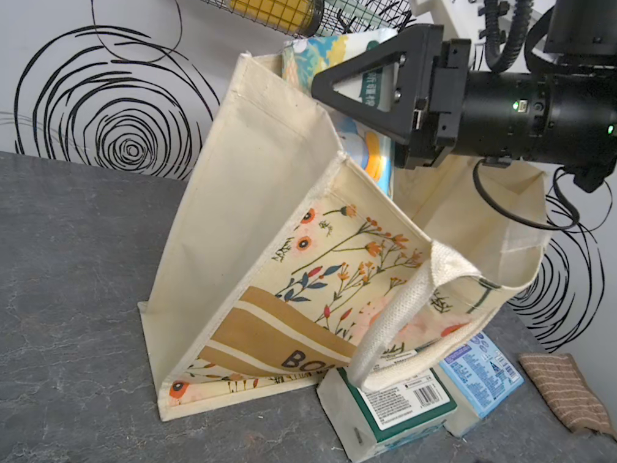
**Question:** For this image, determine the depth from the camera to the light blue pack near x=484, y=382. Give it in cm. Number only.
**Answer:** 54.4

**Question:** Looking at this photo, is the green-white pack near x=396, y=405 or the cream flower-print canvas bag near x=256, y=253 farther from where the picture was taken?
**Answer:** green-white pack

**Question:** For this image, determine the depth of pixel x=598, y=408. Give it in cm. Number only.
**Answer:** 68.9

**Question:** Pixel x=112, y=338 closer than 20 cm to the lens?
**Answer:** nope

